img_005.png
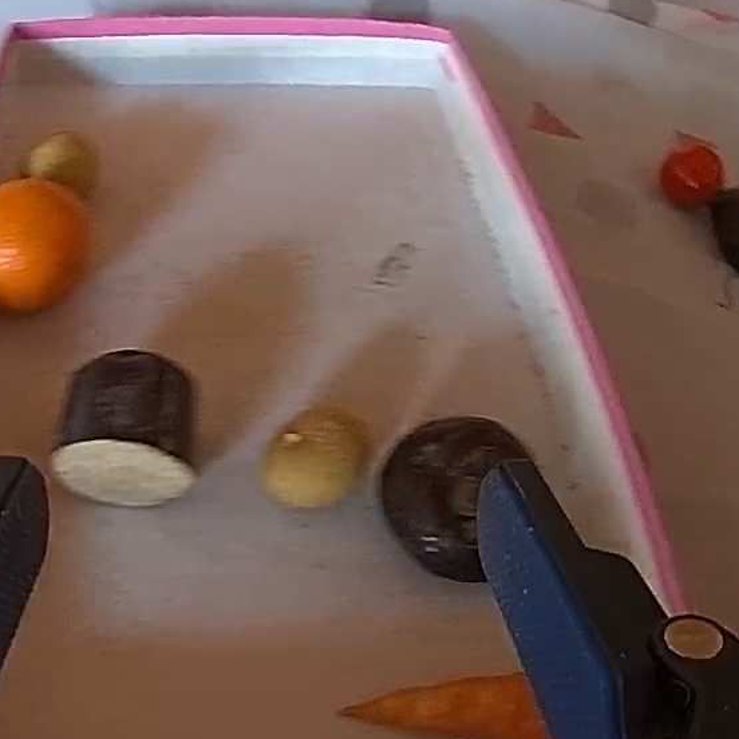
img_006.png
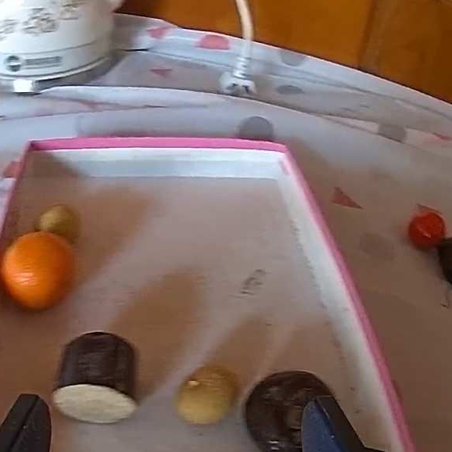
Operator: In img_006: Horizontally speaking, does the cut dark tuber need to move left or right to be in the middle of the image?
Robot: right
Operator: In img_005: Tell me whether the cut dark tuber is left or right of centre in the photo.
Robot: left
